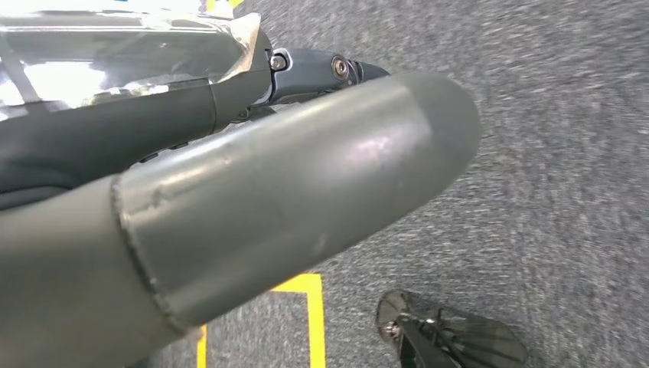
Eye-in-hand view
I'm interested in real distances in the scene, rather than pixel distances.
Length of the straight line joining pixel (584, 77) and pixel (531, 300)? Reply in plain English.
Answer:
Straight line: 26.8 cm.
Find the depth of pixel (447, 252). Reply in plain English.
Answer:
About 45.6 cm from the camera.
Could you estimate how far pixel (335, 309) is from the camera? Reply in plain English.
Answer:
55.9 cm, roughly.
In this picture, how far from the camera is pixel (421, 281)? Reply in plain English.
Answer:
About 47.6 cm.
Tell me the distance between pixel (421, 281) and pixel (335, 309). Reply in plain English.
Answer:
It comes to 16.2 cm.
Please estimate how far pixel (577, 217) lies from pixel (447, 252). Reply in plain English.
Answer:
roughly 15.5 cm
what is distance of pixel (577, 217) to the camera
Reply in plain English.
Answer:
37.5 cm or so.
